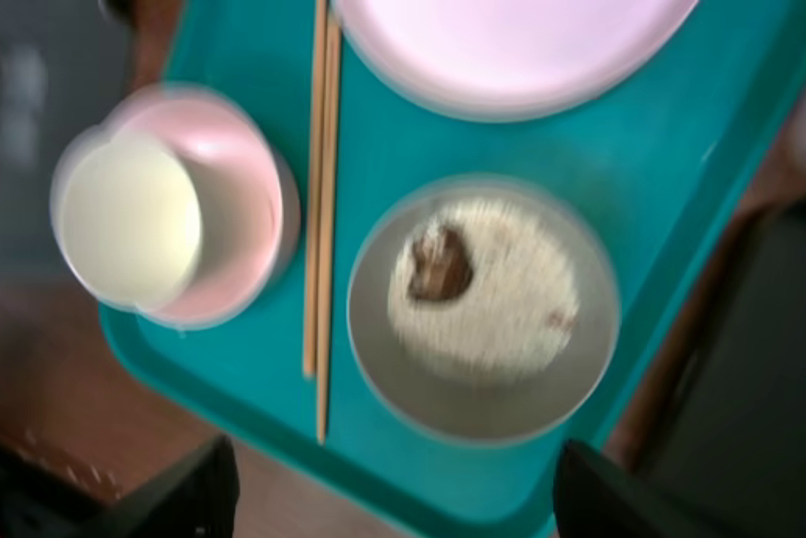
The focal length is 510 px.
How far is it, along the gripper's heading, from the fingertips to the wooden chopstick at (332, 38), in millimetres? A rough figure will do.
About 225 mm along the axis.
How far is it, along the gripper's heading, from the fingertips to the teal tray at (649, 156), in millimetres? A rough figure will do.
About 173 mm along the axis.
How much should the hand move in the plane normal to the approach direction to point right at the teal tray, in millimetres? A rough figure will do.
122 mm to the right and 24 mm up, then it's aligned.
Which horizontal and vertical shift centers the end effector on the wooden chopstick at (332, 38), in millimetres? A rough figure will do.
Move 34 mm to the left and 76 mm up to align with the wooden chopstick at (332, 38).
